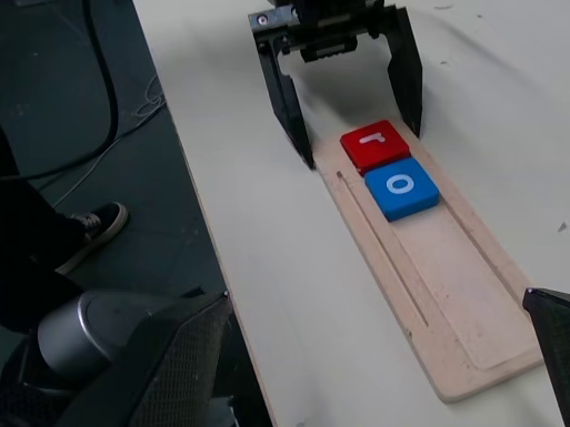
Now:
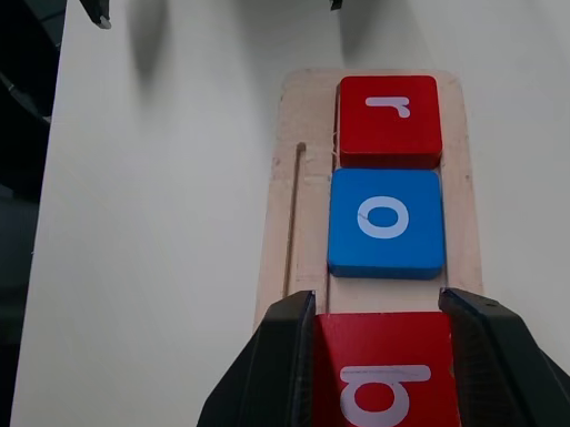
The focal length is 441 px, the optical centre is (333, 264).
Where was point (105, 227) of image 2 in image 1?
[248, 226]
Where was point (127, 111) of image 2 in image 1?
[235, 169]
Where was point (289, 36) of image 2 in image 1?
[314, 109]
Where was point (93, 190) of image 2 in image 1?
[233, 211]
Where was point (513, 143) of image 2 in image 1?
[456, 126]
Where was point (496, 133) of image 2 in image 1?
[445, 124]
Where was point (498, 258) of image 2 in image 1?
[469, 177]
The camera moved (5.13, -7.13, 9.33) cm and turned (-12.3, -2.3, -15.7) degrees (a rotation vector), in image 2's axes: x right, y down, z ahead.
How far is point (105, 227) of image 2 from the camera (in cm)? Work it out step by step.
In image 1: (248, 226)
Lens distortion: small
Without the rotation = (248, 226) rotated by (12.3, 2.3, 15.7) degrees = (290, 108)
Parallax in x = 290 − 105 = 185 px
Pixels from centre = 290 − 333 = -43 px
Depth = (focal length × move right − pixels from centre × move ahead) ÷ parallax = (441 × 5.13 − (-43) × 9.33) ÷ 185 = (2262.33 − (-401.19)) ÷ 185 = 2663.52 ÷ 185 = 14.4 cm
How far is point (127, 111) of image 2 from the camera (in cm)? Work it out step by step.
In image 1: (235, 169)
Lens distortion: small
Without the rotation = (235, 169) rotated by (12.3, 2.3, 15.7) degrees = (291, 43)
Parallax in x = 291 − 127 = 164 px
Pixels from centre = 291 − 333 = -42 px
Depth = (focal length × move right − pixels from centre × move ahead) ÷ parallax = (441 × 5.13 − (-42) × 9.33) ÷ 164 = (2262.33 − (-391.86)) ÷ 164 = 2654.19 ÷ 164 = 16.2 cm
